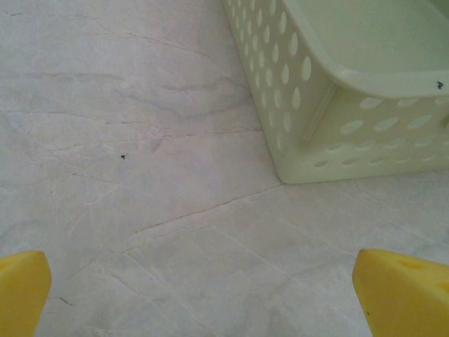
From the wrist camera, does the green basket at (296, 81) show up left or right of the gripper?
right
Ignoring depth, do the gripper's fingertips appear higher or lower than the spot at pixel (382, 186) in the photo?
lower
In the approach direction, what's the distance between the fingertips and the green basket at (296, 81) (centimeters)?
5.3
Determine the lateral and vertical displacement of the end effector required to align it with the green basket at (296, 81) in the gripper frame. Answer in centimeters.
right by 3.9 and up by 4.4
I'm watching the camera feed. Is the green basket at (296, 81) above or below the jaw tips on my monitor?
above
